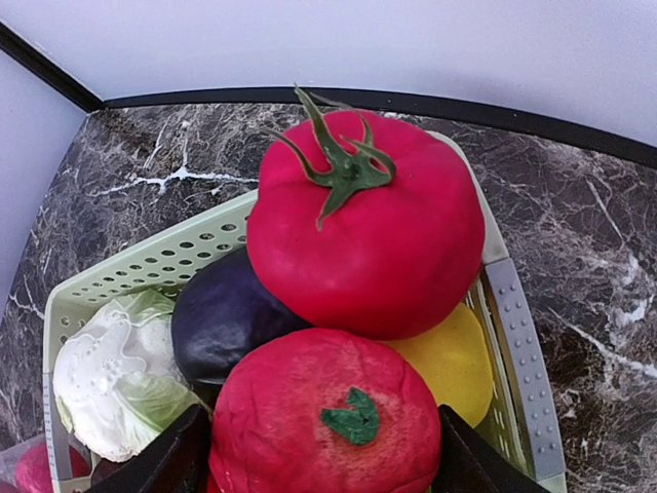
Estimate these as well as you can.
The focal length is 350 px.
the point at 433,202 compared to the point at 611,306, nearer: point at 433,202
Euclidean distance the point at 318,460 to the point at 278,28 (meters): 0.295
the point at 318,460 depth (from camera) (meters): 0.063
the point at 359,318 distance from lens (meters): 0.096
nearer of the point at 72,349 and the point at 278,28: point at 72,349
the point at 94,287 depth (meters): 0.212
